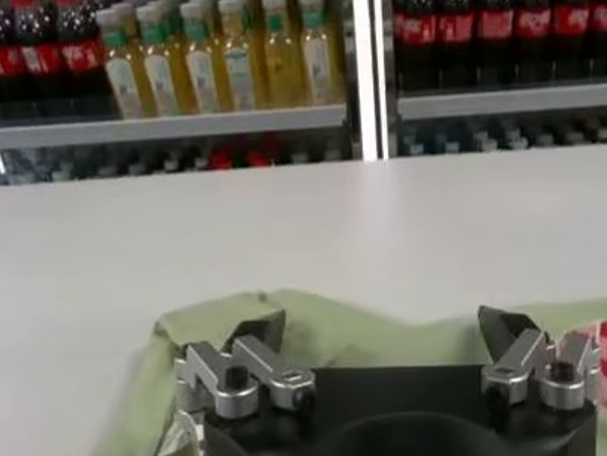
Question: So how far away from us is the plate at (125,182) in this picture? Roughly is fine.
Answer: I don't see a plate.

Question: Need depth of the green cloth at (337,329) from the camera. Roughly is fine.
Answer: roughly 0.27 m

